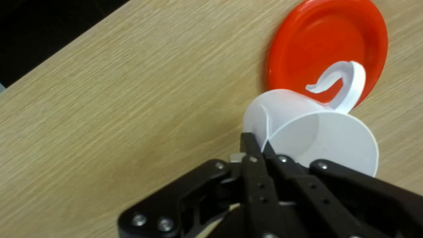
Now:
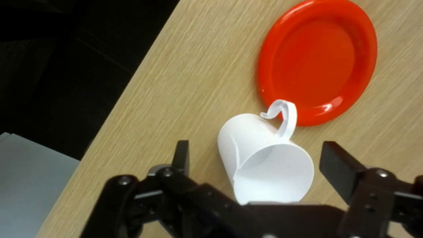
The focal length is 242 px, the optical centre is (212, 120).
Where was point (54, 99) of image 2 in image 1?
[27, 33]
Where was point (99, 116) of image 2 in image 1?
hidden
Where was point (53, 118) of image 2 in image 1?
[18, 52]
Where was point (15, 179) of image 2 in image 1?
out of view
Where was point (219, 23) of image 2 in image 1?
out of view
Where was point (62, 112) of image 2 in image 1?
[30, 50]
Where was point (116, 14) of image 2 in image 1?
out of view
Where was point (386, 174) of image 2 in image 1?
on the gripper
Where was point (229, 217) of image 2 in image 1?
on the gripper
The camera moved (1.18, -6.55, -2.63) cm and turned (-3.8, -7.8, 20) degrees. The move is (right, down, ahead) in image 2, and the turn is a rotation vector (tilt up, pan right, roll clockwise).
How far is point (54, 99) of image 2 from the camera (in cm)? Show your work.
Same point in image 1: (27, 33)
Lens distortion: small
With the camera's turn undone = (27, 33) rotated by (3.8, 7.8, -20) degrees = (53, 82)
Parallax in y = 82 - 99 = -17 px
Pixels from centre = 82 - 120 = -38 px
Depth = (focal length × move down - pixels from centre × move ahead) / parallax = (242 × (-6.55) - (-38) × (-2.63)) / (-17) = (-1585.1 - 99.94) / (-17) = -1685.04 / (-17) = 99.1 cm
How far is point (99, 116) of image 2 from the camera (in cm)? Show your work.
Same point in image 1: hidden, so can't triangulate
Depth ≈ 104.4 cm
